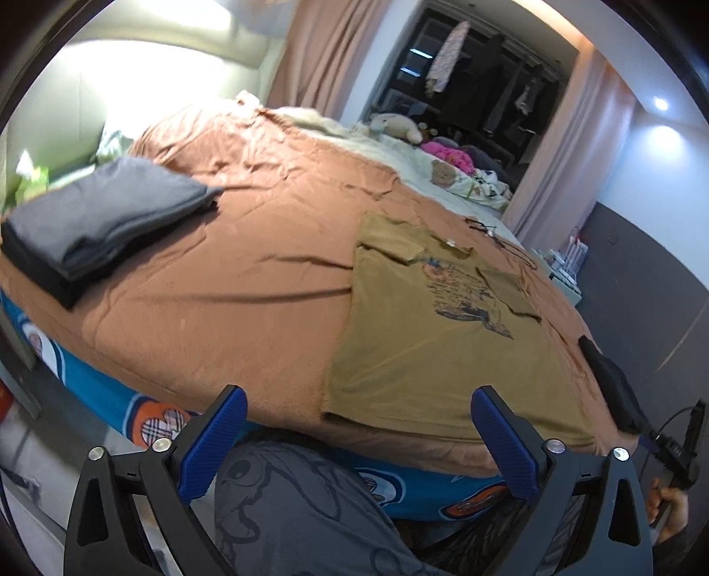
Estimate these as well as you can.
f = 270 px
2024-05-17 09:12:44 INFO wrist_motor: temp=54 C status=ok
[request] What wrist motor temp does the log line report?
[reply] The log reports a wrist motor temperature of 54 C.
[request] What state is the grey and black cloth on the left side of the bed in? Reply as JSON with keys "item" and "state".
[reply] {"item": "grey and black cloth", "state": "folded"}
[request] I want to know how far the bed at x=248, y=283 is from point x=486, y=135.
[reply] around 2151 mm
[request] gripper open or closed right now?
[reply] open
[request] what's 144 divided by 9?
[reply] 16
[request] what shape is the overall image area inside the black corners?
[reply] round, like a fisheye circle
